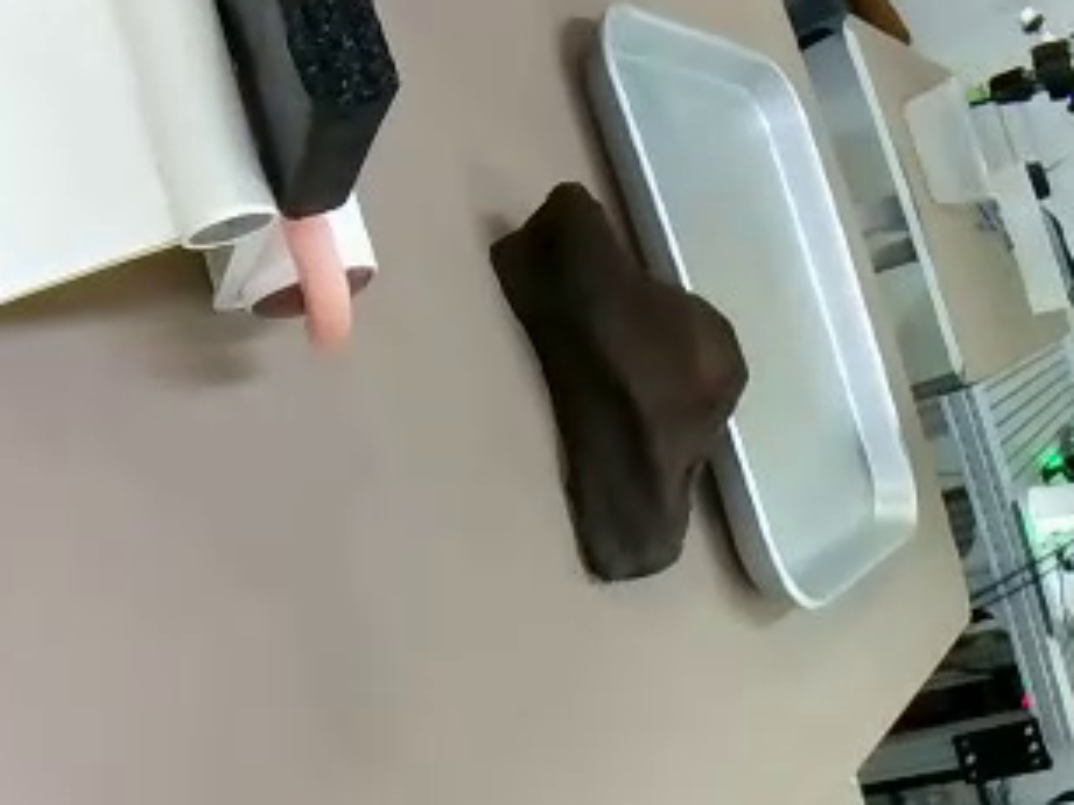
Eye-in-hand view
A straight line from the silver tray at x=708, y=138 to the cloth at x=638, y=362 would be 0.31 meters long.
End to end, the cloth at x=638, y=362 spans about 0.16 meters.
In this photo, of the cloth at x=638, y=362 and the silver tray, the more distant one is the silver tray.
